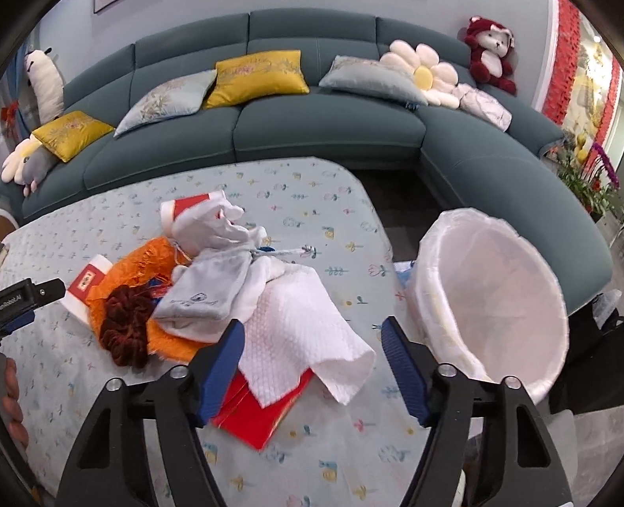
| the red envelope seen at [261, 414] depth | 159 millimetres. |
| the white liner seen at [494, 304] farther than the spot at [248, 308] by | 164 millimetres. |
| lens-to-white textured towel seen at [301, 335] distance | 148 millimetres. |
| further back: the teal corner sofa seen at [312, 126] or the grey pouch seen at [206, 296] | The teal corner sofa. |
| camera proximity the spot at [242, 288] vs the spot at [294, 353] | The spot at [294, 353]. |
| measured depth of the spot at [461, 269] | 343 millimetres. |
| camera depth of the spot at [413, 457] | 137 millimetres. |
